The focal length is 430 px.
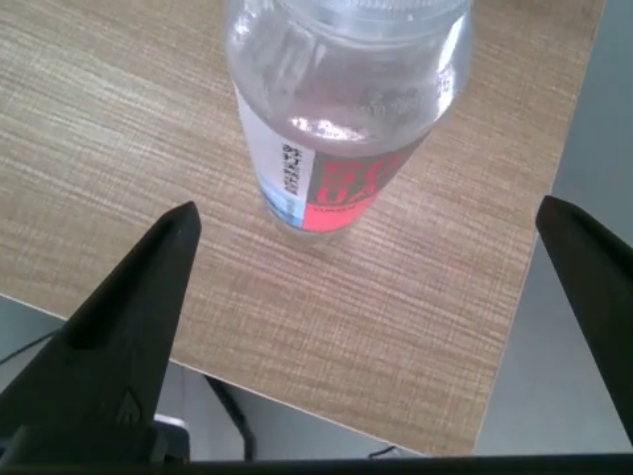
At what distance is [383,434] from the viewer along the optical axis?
0.233m

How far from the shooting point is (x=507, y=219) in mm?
258

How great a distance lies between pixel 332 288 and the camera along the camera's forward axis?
24.3cm

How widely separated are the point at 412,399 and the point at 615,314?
0.551 feet

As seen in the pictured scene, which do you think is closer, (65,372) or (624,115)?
(65,372)

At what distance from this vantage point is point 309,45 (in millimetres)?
74

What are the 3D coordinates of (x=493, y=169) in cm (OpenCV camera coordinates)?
(11.0, -4.2, 26.2)

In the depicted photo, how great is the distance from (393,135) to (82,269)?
0.673ft

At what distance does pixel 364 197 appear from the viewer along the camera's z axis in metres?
0.142

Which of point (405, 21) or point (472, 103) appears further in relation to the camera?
point (472, 103)

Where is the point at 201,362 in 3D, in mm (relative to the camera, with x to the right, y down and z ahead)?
(-61, 66, 232)

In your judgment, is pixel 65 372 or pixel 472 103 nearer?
pixel 65 372

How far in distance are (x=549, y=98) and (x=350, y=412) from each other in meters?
0.231

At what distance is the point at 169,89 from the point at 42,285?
0.422ft

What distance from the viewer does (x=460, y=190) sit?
25.8cm

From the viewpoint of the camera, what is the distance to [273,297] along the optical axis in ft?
0.785

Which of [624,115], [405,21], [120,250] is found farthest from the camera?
[624,115]

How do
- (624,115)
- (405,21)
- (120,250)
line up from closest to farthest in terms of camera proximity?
(405,21) < (120,250) < (624,115)

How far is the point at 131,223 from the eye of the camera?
0.240 meters

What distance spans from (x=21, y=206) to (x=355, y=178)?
0.210 m

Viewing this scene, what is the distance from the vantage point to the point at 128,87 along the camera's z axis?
0.825 ft

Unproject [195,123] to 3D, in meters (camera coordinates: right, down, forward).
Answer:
(-0.069, -0.066, 0.251)

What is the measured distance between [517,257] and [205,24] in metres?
0.235
